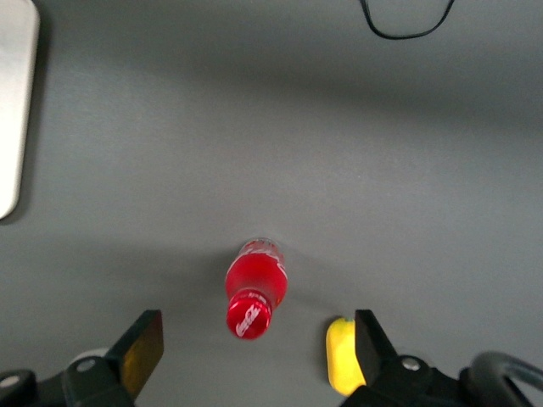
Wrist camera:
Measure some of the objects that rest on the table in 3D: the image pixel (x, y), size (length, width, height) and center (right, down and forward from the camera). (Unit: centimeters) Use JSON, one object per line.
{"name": "red coca-cola bottle", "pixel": [266, 269], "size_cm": [4.4, 4.3, 18.2], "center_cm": [-1.1, 5.7, 28.9]}

